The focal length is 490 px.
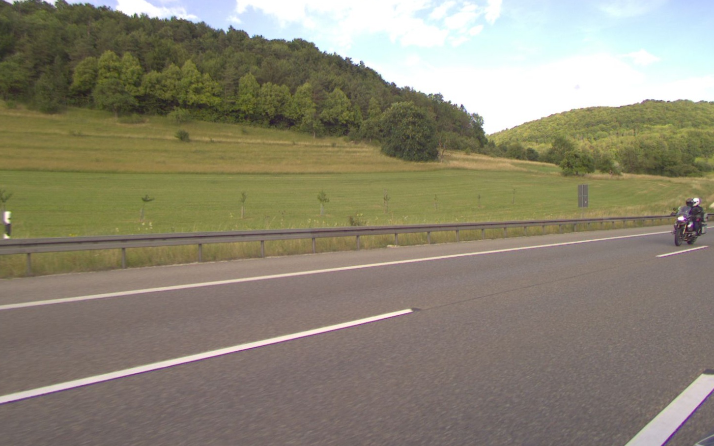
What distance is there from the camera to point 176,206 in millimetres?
48982

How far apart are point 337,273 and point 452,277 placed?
2.37 meters

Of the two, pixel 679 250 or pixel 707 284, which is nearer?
pixel 707 284

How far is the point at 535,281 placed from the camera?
9838 millimetres

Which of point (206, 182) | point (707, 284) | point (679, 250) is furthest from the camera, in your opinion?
point (206, 182)

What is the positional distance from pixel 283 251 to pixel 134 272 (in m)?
5.54

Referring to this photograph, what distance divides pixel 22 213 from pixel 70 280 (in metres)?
35.4

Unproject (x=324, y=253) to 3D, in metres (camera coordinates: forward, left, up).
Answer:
(14.24, 0.96, -0.86)

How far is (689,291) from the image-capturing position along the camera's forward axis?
882cm

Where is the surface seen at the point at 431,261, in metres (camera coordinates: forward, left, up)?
(12.75, -1.90, -0.95)

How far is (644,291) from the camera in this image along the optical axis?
29.1 feet

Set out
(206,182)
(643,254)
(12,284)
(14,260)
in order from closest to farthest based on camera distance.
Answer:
(12,284) < (14,260) < (643,254) < (206,182)

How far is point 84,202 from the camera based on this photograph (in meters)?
46.4

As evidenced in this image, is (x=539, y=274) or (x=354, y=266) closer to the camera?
(x=539, y=274)

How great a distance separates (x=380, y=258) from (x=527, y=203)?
71.2 meters

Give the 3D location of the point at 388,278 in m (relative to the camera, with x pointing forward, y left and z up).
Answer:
(9.83, -0.61, -1.06)

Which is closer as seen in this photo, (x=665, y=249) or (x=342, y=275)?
(x=342, y=275)

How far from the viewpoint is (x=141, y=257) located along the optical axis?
12.5 m

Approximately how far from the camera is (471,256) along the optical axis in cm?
1404

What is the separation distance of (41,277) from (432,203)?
66967mm

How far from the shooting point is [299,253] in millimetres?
14086

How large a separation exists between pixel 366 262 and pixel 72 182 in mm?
61315

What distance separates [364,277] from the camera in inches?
385
